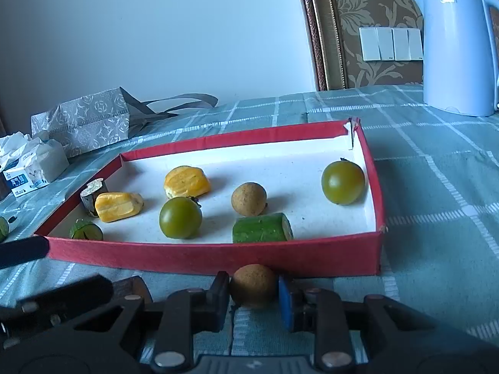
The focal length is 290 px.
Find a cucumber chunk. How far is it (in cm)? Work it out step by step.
Pixel: (262, 228)
Edges: (232, 229), (290, 226)
Apparent size = sqrt((290 - 232)^2 + (229 - 226)^2) = 58 px
Physical size ≈ 3.6 cm
Depth = focal length * physical size / apparent size = 290 * 3.6 / 58 = 18.0 cm
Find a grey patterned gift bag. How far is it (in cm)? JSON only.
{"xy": [84, 120], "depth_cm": 53.5}
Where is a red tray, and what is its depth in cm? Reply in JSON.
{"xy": [302, 258], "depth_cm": 15.9}
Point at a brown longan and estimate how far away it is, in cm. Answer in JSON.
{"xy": [254, 285], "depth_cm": 12.9}
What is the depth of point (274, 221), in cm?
17.2
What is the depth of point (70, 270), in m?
0.227
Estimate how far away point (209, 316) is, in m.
0.091
